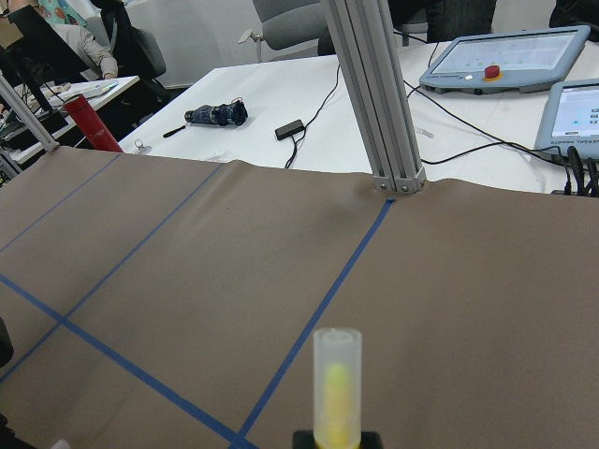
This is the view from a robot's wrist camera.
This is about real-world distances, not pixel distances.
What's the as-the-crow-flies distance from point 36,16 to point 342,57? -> 178.7 centimeters
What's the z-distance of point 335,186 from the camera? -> 67.0 centimeters
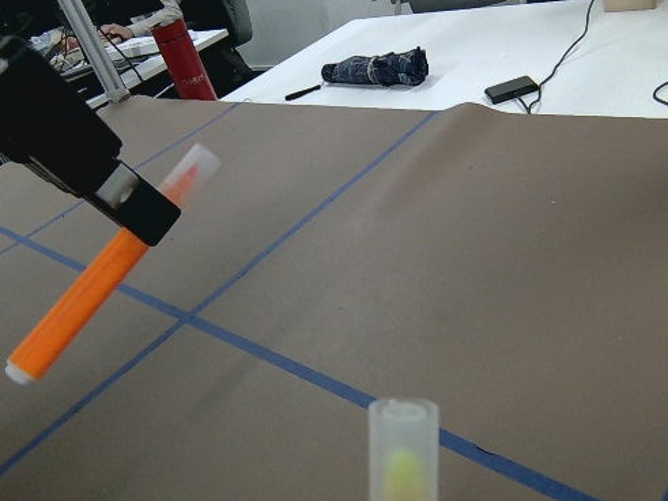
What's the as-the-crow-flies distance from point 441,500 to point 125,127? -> 96.9 centimeters
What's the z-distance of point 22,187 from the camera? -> 104.1 centimeters
